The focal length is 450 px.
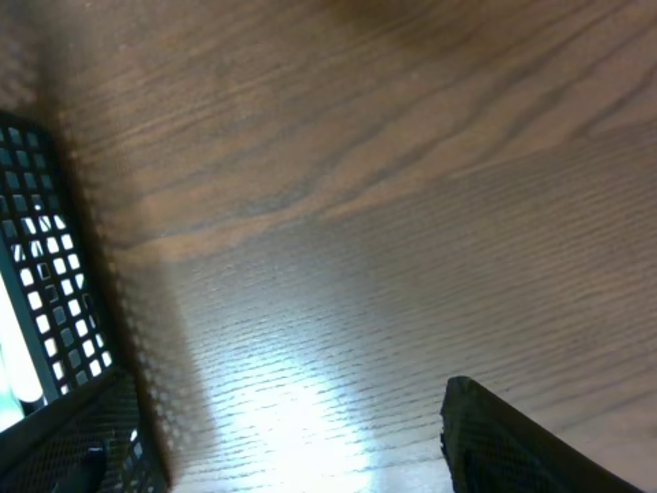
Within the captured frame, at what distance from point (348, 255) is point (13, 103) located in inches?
8.97

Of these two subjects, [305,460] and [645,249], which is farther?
[305,460]

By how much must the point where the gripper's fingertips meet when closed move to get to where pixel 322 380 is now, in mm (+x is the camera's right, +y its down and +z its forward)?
(5, 49, 183)

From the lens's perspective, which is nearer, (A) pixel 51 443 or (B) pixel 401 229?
(A) pixel 51 443

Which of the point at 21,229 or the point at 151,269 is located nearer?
the point at 21,229

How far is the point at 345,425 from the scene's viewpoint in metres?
0.281

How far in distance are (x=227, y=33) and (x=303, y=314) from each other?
170 millimetres

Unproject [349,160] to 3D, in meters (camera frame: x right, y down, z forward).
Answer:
(0.012, -0.049, 0.257)

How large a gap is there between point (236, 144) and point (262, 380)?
0.147 metres

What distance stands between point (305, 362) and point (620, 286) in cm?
18.5

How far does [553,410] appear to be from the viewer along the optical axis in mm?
276

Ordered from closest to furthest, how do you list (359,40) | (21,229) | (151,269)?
1. (21,229)
2. (359,40)
3. (151,269)

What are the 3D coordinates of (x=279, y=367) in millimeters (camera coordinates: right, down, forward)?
(-31, 76, 277)

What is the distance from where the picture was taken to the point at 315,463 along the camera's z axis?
28.6 cm

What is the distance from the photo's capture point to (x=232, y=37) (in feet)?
0.816

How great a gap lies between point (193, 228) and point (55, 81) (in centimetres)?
12.3

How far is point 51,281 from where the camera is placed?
0.714ft

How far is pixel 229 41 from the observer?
249 millimetres

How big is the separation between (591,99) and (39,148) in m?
0.308

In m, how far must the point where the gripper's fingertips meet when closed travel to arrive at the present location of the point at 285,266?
0.175

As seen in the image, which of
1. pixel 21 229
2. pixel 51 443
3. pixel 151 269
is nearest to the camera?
pixel 51 443

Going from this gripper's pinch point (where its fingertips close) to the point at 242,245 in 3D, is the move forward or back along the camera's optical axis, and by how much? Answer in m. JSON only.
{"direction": "forward", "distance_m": 0.172}

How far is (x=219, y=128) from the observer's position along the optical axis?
25.6cm

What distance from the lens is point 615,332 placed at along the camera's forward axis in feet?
0.879

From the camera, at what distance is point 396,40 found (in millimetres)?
247

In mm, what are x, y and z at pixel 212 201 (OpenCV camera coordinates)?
(-70, -27, 263)

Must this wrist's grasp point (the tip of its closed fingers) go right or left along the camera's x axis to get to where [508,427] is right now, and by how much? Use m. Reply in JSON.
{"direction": "right", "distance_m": 0.038}
